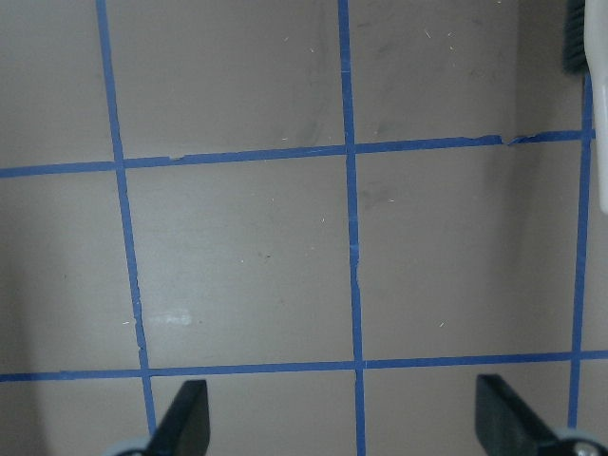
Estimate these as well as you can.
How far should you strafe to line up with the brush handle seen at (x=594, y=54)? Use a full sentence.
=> The TCP must translate sideways to align with the brush handle seen at (x=594, y=54), by 0.238 m right.
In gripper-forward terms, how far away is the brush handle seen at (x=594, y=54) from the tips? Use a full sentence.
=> The remaining forward travel before the fingers are even with the brush handle seen at (x=594, y=54) is 0.246 m.
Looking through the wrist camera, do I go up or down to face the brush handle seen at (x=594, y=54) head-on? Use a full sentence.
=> In the camera picture, the jaws need to travel toward the brush handle seen at (x=594, y=54) by going up.
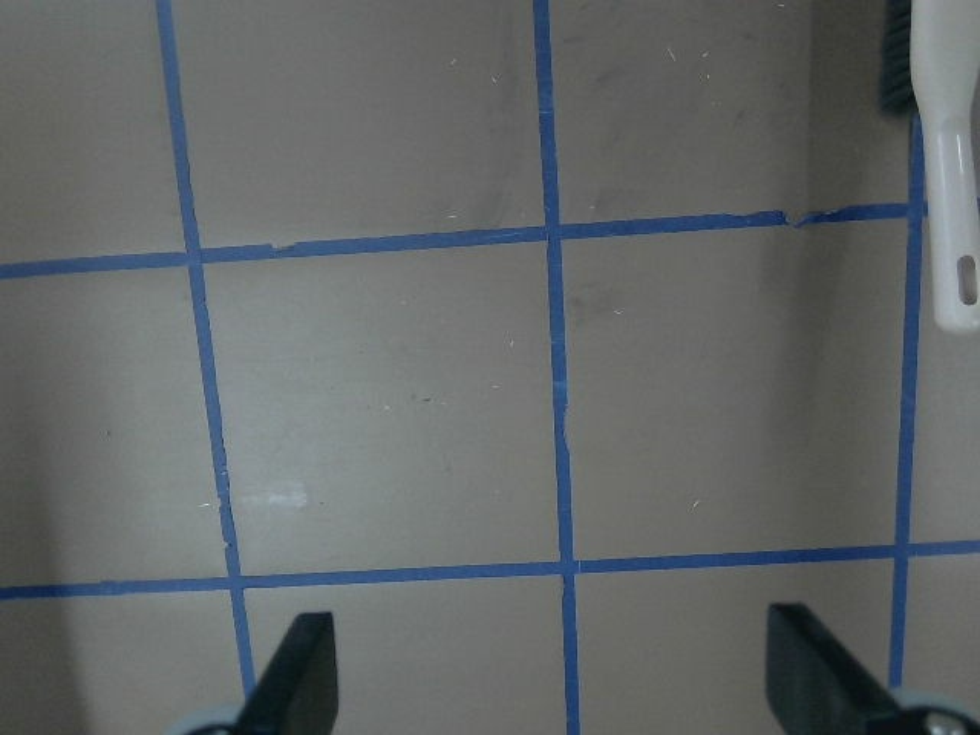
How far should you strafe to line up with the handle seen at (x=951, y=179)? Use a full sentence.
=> The TCP must translate sideways to align with the handle seen at (x=951, y=179), by 0.245 m right.
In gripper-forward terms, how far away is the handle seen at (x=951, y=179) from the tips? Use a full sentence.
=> The remaining forward travel before the fingers are even with the handle seen at (x=951, y=179) is 0.257 m.
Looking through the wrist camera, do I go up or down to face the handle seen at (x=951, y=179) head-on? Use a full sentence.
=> In the camera picture, the jaws need to travel toward the handle seen at (x=951, y=179) by going up.
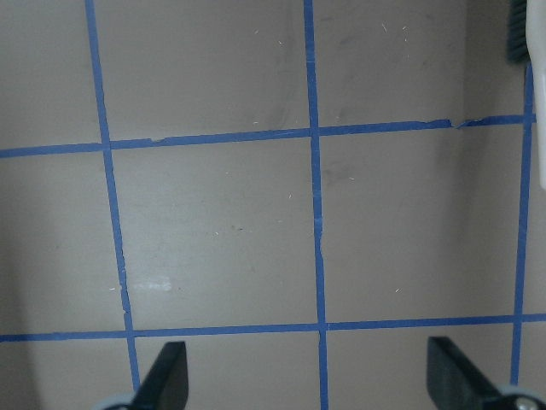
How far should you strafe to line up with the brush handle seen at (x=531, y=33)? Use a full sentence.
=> The TCP must translate sideways to align with the brush handle seen at (x=531, y=33), by 0.235 m right.
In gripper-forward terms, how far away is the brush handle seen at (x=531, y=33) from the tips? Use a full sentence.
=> The remaining forward travel before the fingers are even with the brush handle seen at (x=531, y=33) is 0.244 m.
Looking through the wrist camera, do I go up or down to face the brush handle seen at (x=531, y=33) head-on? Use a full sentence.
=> In the camera picture, the jaws need to travel toward the brush handle seen at (x=531, y=33) by going up.
